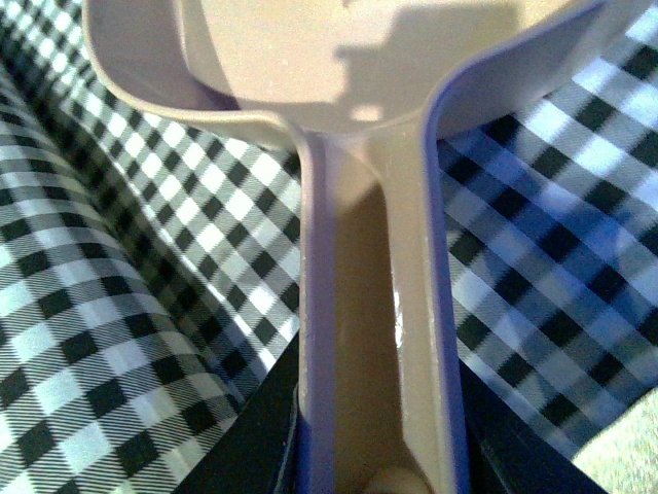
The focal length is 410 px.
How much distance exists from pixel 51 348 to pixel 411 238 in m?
0.13

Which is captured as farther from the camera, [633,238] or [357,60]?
[357,60]

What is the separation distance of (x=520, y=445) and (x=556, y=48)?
8.1 cm

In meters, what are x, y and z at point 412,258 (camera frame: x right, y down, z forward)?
(0.016, 0.001, 0.079)

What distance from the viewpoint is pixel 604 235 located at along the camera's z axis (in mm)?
139

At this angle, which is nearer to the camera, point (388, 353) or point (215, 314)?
point (388, 353)

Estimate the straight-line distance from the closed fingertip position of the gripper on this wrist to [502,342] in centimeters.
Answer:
7.2

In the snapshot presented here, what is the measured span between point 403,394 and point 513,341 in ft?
0.28

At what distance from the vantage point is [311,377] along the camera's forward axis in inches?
2.88

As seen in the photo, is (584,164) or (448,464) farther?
(584,164)

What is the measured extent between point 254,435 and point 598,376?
0.13 metres

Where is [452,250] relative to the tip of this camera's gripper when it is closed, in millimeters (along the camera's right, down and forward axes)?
(39, -22, 56)

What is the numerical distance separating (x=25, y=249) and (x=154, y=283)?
0.209 ft

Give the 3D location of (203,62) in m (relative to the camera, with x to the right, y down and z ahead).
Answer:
(-0.060, -0.090, 0.193)

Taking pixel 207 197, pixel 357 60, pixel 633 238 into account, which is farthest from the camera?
pixel 207 197

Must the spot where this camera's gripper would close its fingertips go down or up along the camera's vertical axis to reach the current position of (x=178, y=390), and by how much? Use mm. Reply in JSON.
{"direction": "down", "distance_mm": 28}

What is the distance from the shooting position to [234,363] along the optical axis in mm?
190

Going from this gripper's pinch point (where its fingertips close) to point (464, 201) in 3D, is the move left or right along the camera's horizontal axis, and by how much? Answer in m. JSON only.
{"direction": "right", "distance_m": 0.043}

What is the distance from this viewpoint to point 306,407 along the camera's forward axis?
72 mm

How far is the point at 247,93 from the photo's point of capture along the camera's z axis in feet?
0.60

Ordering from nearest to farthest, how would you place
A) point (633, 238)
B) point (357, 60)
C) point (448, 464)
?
point (448, 464), point (633, 238), point (357, 60)

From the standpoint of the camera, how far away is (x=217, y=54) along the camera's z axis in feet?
0.63

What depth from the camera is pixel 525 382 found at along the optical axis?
0.14 meters

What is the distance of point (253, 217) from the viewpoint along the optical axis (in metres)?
0.20

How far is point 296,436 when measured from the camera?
0.07 meters

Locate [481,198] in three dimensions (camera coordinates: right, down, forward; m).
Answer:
(0.058, -0.021, 0.156)

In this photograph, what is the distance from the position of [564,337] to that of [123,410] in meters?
0.15
